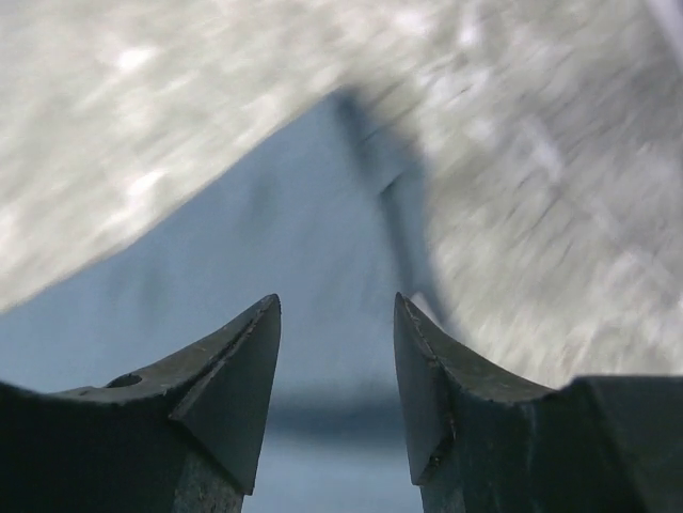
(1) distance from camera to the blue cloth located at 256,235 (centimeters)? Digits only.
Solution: 23.4
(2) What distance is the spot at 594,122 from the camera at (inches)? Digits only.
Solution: 7.1
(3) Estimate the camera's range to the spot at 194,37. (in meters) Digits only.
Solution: 0.212
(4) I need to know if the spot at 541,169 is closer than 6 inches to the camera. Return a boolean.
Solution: False
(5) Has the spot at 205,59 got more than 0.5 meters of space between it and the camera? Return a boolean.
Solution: False
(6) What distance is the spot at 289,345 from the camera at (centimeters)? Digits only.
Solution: 24.8
